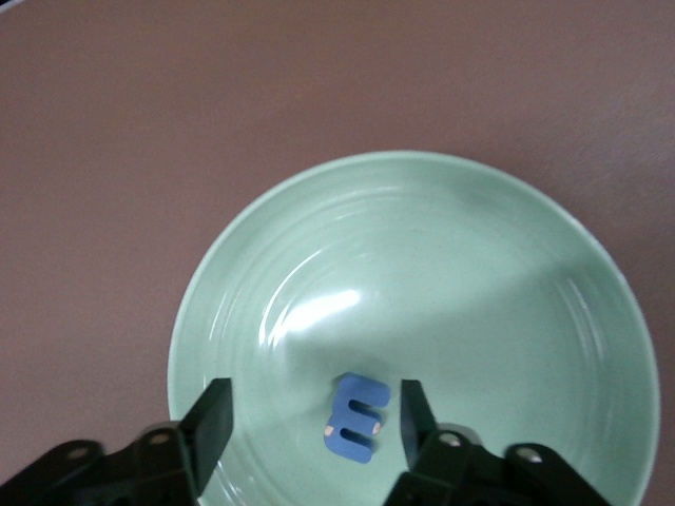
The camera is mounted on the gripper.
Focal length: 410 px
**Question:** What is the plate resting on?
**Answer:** A brown surface

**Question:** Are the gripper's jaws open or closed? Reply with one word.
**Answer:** Open

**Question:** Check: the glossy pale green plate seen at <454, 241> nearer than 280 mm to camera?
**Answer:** yes

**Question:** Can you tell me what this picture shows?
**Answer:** A black two-fingered gripper reaches over a glossy pale green plate on a brown surface, with a small blue E-shaped piece lying between its fingers.

